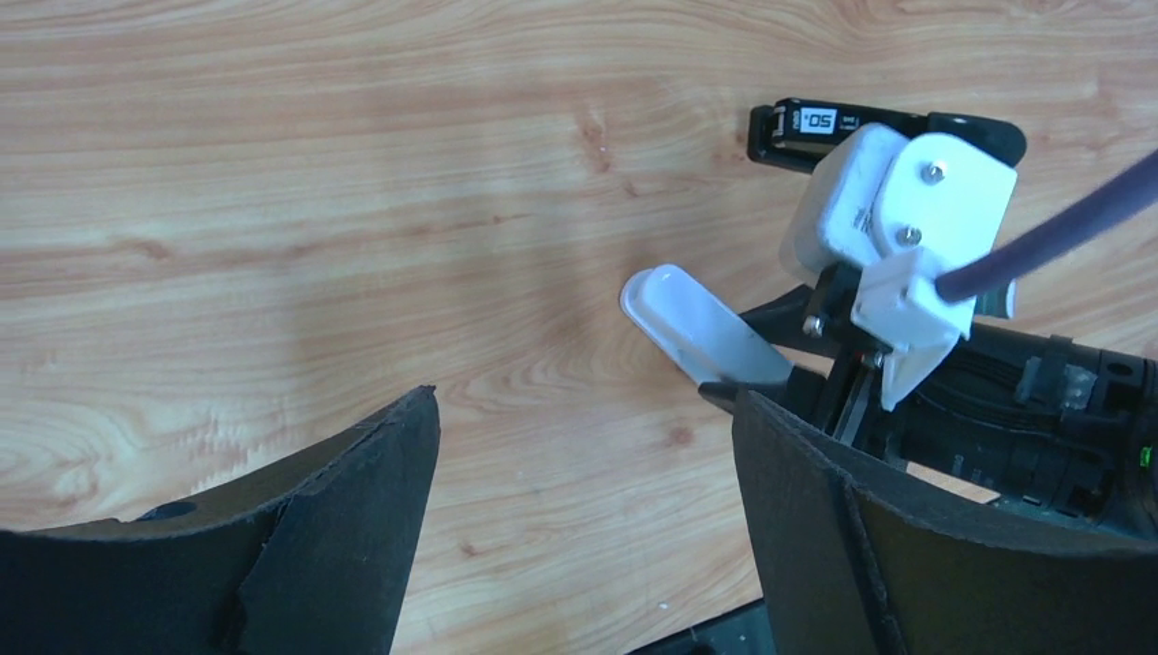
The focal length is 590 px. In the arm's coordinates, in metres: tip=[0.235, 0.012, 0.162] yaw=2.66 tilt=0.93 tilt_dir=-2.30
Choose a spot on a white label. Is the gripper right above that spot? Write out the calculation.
White label: pixel (818, 119)
Spot straight below the gripper: (483, 365)
Error right in the image ≈ 0.174 m
Error up in the image ≈ 0.136 m
Image right, in the arm's axes = (cos(yaw), sin(yaw)) = (cos(2.66), sin(2.66)) = (-0.886, 0.463)
Image up, in the arm's axes = (-sin(yaw), cos(yaw)) = (-0.463, -0.886)
Move = error right × image right + error up × image up = 0.174 × (-0.886, 0.463) + 0.136 × (-0.463, -0.886) = (-0.217, -0.040) m
New position = tip + move = (0.235, 0.012) + (-0.217, -0.040) = (0.018, -0.028) m
Distance to move = √((-0.217)² + (-0.040)²) = 0.221 m
Lined up (within 0.02 m)? 0.221 ≥ 0.02, so no
